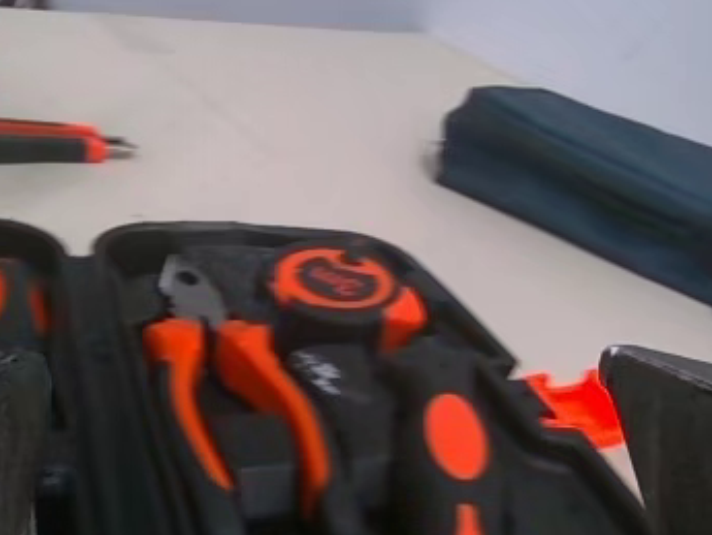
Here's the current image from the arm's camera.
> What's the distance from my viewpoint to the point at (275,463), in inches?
approx. 8.9 inches
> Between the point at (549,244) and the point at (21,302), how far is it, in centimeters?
approx. 31.7 centimeters
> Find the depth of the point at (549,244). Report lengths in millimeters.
approx. 482 millimeters
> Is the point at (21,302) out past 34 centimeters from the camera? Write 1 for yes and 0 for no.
0
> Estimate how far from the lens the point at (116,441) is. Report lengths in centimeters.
approx. 21.3 centimeters
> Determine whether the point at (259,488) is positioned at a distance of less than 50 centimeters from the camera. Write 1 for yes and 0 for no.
1
